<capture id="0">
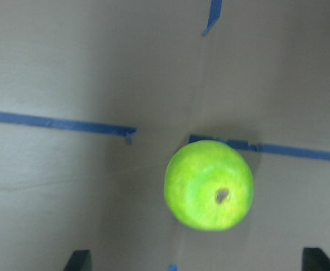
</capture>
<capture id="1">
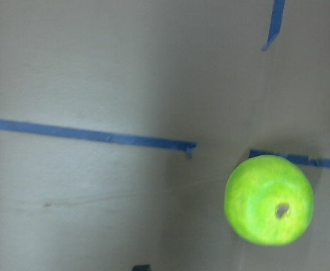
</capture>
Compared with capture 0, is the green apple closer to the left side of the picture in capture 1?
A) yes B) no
B
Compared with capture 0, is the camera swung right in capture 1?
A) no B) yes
A
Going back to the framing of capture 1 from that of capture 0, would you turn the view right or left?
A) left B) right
A
